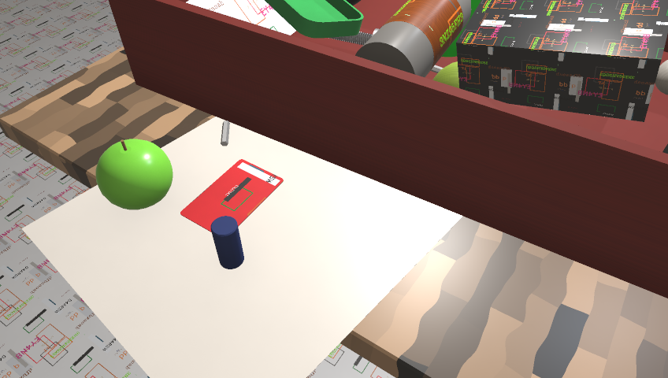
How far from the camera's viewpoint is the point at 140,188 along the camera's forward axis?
420 mm

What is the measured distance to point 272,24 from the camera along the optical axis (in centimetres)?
59.9

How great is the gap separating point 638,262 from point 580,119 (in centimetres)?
20.8

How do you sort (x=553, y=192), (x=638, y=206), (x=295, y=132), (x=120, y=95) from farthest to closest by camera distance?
(x=120, y=95) > (x=295, y=132) > (x=553, y=192) > (x=638, y=206)

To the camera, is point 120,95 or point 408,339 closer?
point 408,339

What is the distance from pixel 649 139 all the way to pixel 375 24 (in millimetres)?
359

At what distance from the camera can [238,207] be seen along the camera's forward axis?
17.99 inches

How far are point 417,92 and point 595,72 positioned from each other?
0.130 m

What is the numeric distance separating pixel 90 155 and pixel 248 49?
196 mm

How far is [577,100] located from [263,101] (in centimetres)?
27.8

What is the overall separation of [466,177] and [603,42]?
5.55 inches

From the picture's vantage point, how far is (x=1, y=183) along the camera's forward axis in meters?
1.545

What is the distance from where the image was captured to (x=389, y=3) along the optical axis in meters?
0.725

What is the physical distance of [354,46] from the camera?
64.5 cm

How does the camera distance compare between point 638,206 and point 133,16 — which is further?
point 133,16

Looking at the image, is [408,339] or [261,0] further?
[261,0]

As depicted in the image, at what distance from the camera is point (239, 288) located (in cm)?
39.9

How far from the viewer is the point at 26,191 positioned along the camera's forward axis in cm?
152.3

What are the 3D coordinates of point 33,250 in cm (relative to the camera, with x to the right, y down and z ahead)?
(-81.7, 16.8, 137.3)

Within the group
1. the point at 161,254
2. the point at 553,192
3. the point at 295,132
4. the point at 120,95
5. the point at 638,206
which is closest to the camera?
the point at 638,206

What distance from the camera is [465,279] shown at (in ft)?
1.337

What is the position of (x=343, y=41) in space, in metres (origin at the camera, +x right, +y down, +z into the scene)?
(0.012, -0.187, 0.638)

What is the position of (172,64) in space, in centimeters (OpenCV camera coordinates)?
(-16.9, -13.0, 52.8)
